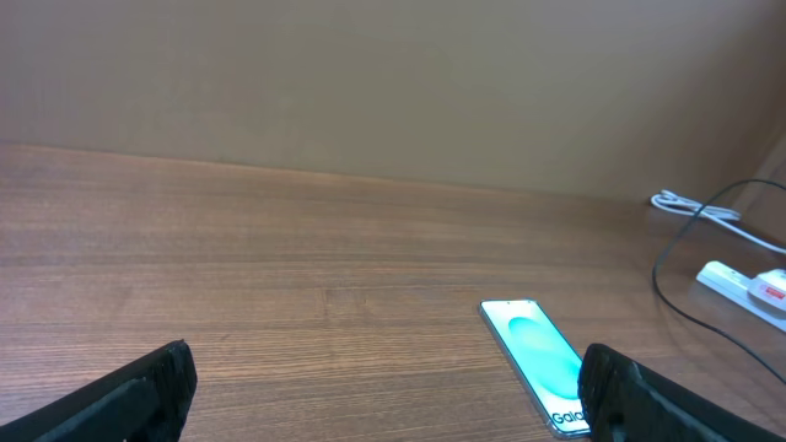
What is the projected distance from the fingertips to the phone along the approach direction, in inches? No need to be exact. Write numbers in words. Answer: Eight inches
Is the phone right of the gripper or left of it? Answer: Right
